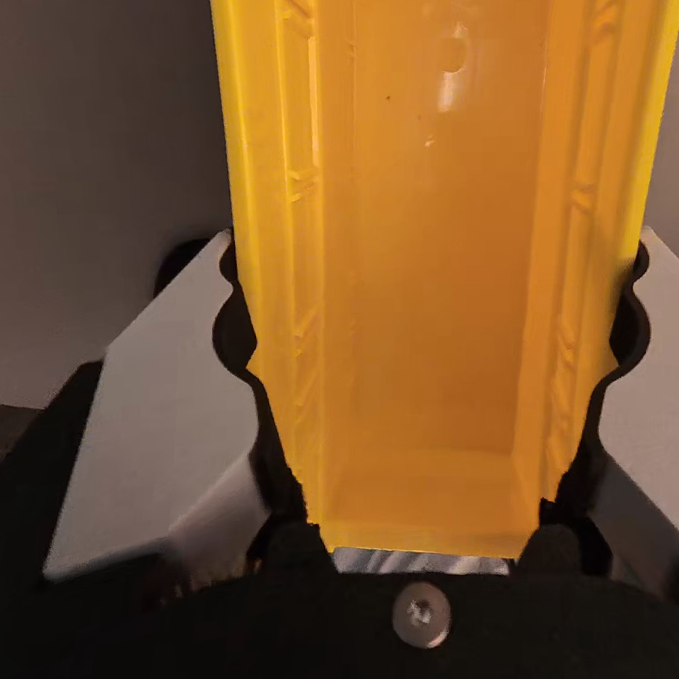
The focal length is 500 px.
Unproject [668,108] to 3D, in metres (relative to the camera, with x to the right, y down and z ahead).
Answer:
(0.245, -0.172, 0.312)

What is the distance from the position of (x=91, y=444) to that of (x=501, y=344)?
0.172 meters

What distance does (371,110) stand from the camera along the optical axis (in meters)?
0.187

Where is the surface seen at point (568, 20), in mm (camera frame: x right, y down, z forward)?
(75, -104, 139)

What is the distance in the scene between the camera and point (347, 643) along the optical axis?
54mm

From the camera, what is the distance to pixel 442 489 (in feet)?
0.714

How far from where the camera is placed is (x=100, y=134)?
359 mm

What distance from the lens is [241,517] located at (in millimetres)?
78

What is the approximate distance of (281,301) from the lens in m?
0.148

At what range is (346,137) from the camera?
0.181 m

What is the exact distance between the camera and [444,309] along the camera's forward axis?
21.9 cm

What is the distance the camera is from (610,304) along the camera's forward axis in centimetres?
11.4

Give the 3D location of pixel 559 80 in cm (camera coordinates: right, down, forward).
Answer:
(7.5, -8.9, 14.9)
